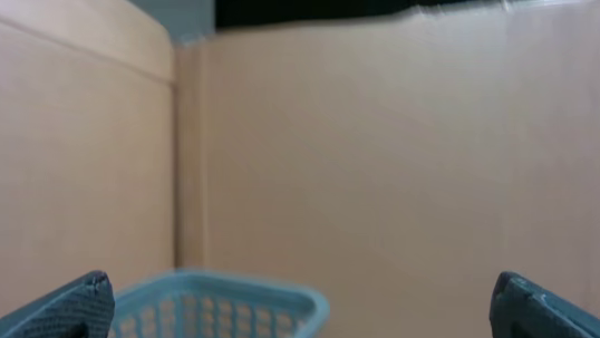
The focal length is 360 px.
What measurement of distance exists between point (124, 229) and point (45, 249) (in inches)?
7.34

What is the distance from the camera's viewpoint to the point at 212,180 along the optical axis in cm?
88.6

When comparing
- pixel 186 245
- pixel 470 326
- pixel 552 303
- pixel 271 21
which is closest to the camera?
pixel 552 303

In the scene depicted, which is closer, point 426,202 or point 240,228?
point 426,202

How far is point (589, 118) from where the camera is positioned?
0.64 metres

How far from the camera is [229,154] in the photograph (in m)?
0.87

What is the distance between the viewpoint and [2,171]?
1.658 ft

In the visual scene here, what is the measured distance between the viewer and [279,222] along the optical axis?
0.84 metres

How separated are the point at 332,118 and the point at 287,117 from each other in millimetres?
105

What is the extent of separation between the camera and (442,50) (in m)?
0.71

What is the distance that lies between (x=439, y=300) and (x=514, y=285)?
0.73 metres

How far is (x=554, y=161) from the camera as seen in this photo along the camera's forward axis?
661mm

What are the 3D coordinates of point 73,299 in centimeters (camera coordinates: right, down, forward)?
(-4.9, 2.8, 7.7)

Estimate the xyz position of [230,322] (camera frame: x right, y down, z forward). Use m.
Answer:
(-0.114, 0.250, 0.590)

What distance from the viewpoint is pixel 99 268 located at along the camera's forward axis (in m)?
0.69

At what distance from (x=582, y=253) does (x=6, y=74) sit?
98.9 centimetres

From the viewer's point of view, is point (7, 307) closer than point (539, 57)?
Yes

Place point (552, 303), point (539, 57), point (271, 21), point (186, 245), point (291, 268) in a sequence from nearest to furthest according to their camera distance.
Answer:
point (552, 303) < point (539, 57) < point (291, 268) < point (186, 245) < point (271, 21)

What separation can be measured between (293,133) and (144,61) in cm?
37.1

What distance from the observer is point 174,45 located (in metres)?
0.90

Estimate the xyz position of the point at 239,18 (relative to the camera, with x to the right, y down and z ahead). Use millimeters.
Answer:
(-410, -1015, 2416)

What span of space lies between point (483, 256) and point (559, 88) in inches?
13.34

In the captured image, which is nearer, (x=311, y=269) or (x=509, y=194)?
(x=509, y=194)
